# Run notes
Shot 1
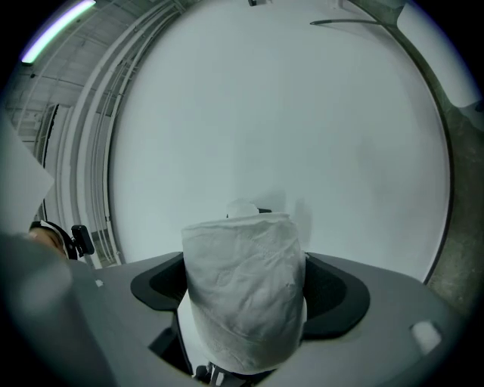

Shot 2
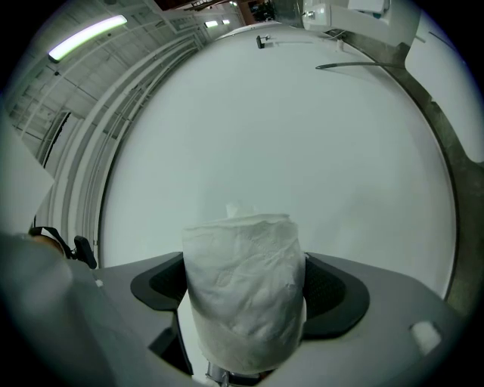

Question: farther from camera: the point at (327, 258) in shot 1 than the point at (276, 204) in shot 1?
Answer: No

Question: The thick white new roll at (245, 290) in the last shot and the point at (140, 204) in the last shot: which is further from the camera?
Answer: The point at (140, 204) in the last shot

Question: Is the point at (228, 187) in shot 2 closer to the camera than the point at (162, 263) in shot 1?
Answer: No

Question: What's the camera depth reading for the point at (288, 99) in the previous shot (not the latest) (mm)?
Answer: 229 mm

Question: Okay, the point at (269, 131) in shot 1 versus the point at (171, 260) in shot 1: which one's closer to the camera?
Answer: The point at (171, 260) in shot 1

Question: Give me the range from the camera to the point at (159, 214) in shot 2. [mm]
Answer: 298 mm

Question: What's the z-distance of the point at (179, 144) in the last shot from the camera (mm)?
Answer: 324 mm

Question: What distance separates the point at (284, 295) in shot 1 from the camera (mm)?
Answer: 67 mm

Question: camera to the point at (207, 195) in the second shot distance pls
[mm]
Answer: 267 mm

